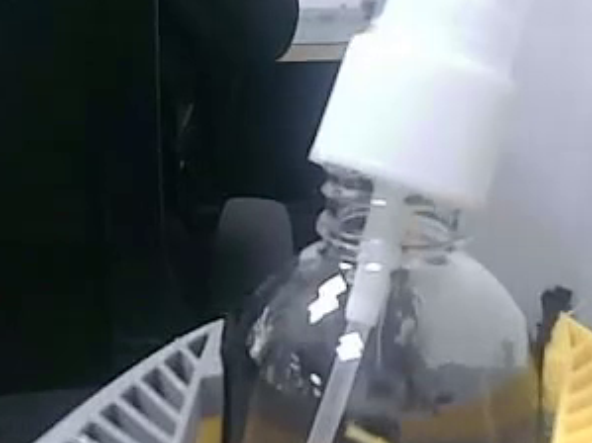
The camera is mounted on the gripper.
1. Taking depth into account, what's the distance between the point at <543, 80> and the point at <74, 283> in centimetres?
118.9 centimeters
2. Estimate the distance between the camera and the point at <74, 283>. [centimetres]
49.2 centimeters
3. Estimate the real-world distance between the point at <10, 438> and the point at <571, 36>. [centimetres]
134.8 centimeters
